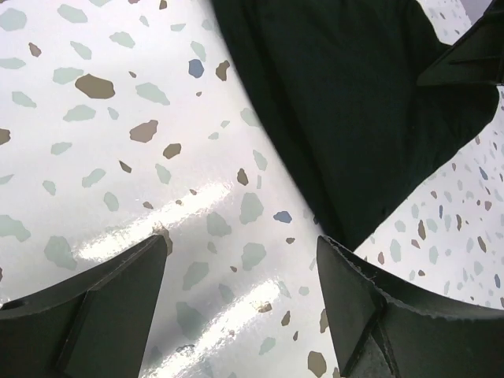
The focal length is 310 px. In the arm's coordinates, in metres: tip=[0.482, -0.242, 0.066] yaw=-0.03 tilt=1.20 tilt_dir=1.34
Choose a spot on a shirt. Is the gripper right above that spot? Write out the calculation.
Shirt: at (354, 102)
Spot straight below the gripper: (204, 252)
Gap right in the image ≈ 0.130 m
Gap up in the image ≈ 0.142 m
Image right, in the arm's axes = (cos(yaw), sin(yaw)) = (cos(-0.03), sin(-0.03)) = (1.000, -0.030)
Image up, in the arm's axes = (-sin(yaw), cos(yaw)) = (0.030, 1.000)
Move = gap right × image right + gap up × image up = 0.130 × (1.000, -0.030) + 0.142 × (0.030, 1.000) = (0.134, 0.138) m
Target = tip + move = (0.482, -0.242) + (0.134, 0.138) = (0.616, -0.104) m
Distance to move = √(0.134² + 0.138²) = 0.192 m
Lined up (within 0.02 m)? 0.192 ≥ 0.02, so no
